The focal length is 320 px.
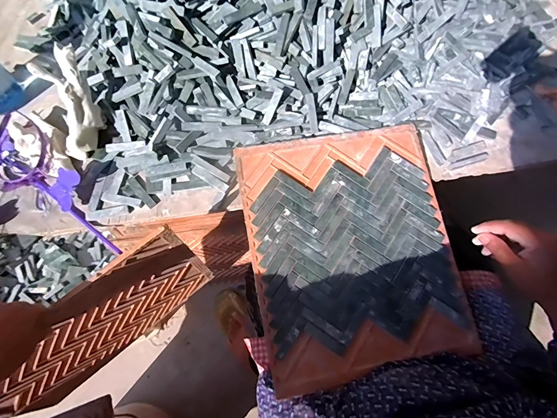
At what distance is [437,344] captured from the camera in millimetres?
444

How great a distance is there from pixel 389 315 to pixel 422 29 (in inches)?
18.60

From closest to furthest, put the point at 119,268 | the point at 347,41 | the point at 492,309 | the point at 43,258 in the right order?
the point at 119,268, the point at 492,309, the point at 347,41, the point at 43,258

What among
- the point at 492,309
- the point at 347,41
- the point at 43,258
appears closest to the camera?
the point at 492,309

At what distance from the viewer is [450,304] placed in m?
0.462

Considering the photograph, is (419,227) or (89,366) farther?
(89,366)

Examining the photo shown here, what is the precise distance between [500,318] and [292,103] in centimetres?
45.1

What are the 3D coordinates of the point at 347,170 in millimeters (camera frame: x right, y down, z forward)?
(107, -59, 503)

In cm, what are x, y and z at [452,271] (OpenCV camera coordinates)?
(25.4, 9.1, 47.2)

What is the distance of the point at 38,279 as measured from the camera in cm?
88.2

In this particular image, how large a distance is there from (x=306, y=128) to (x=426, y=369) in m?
0.388

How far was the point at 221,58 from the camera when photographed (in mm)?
515

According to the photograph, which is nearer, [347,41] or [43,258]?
[347,41]

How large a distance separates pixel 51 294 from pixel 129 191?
0.554 m

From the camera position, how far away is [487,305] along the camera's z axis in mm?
482

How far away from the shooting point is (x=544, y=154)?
53.3 centimetres

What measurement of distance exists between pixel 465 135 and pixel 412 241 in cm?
20.5

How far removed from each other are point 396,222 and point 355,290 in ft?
0.394

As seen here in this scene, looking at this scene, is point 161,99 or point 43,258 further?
point 43,258

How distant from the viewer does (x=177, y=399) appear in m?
0.822

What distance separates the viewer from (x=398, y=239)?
481mm

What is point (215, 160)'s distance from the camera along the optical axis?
0.519 meters

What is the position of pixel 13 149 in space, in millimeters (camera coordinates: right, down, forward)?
(-428, -97, 523)
